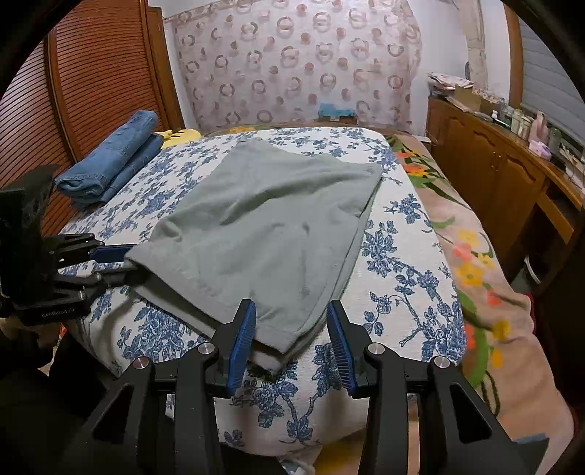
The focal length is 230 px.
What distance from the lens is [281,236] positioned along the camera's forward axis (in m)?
0.200

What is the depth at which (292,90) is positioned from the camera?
1.681m

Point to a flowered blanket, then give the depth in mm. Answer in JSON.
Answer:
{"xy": [472, 263], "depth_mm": 460}

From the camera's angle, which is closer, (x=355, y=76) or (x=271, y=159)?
(x=271, y=159)

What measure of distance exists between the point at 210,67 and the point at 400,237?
2.344 metres

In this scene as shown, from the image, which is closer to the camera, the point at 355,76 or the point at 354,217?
the point at 354,217

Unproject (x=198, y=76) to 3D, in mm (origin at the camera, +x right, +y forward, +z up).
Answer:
(-897, 1603, 1693)

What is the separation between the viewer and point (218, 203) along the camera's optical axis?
229mm

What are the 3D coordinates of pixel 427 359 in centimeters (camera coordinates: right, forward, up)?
(9.1, 11.9, -7.3)

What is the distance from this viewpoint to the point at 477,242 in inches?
19.98

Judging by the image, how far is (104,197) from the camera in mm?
321

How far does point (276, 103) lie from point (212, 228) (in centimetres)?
205.3

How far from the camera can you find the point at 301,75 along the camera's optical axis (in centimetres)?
156.2

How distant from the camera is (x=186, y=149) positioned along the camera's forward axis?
17.38 inches

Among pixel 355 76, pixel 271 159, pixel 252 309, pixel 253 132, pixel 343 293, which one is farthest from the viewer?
pixel 355 76

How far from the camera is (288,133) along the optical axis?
418mm

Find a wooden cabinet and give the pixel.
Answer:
(494, 164)

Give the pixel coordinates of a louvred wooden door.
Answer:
(91, 77)

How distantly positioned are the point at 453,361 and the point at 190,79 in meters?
2.575

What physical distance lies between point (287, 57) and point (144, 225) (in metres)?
2.035
